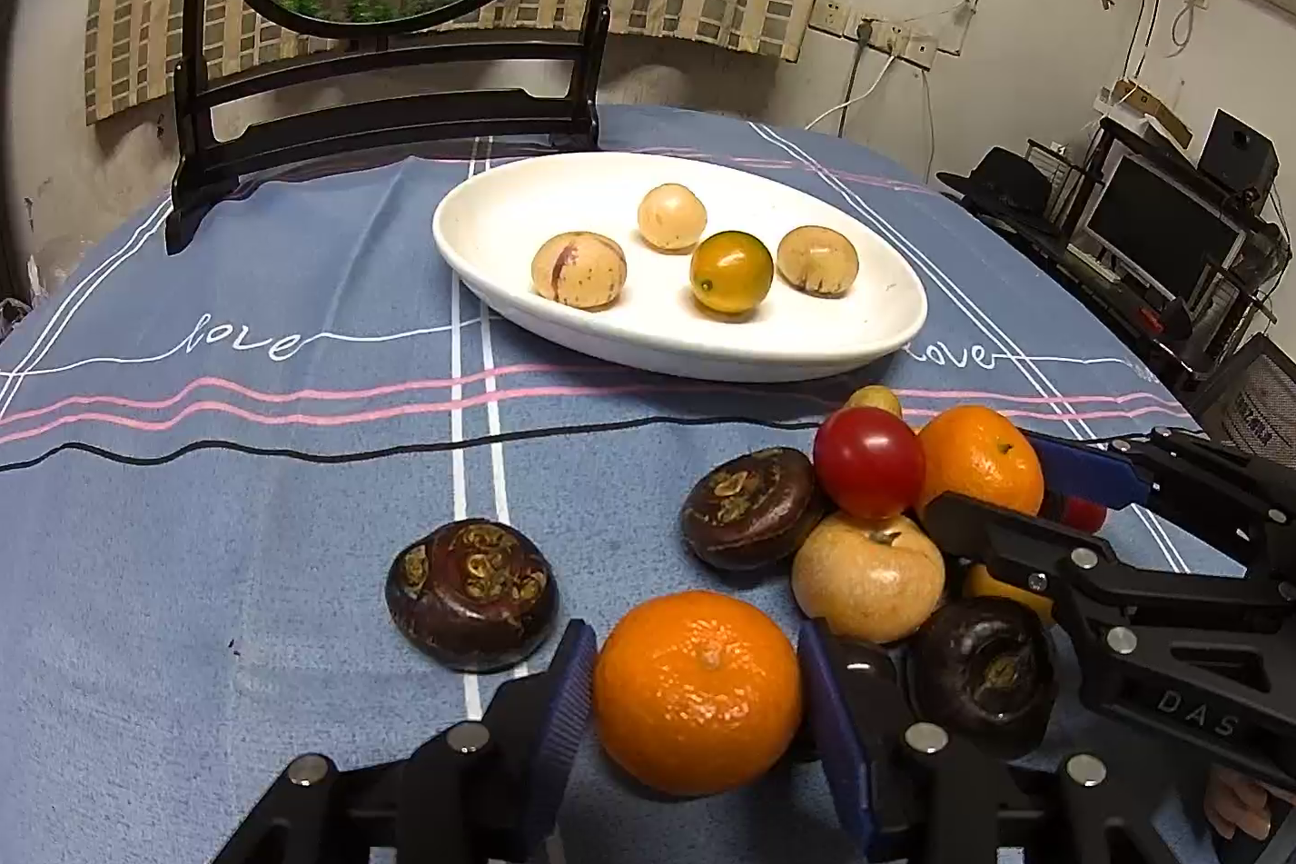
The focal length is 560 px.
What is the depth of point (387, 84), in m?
0.72
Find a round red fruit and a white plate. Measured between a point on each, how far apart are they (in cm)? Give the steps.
Round red fruit: at (868, 456), depth ≈ 14.2 cm
White plate: at (490, 226), depth ≈ 26.5 cm
Offset across the image ≈ 20.5 cm
Depth offset = 26.5 - 14.2 = 12.3 cm
Straight-line distance = sqrt(offset across the image^2 + depth offset^2) = sqrt(20.5^2 + 12.3^2) = 23.9 cm
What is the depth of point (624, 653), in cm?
10.7
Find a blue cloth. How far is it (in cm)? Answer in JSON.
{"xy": [313, 349], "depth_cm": 19.3}
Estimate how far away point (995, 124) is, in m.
1.09
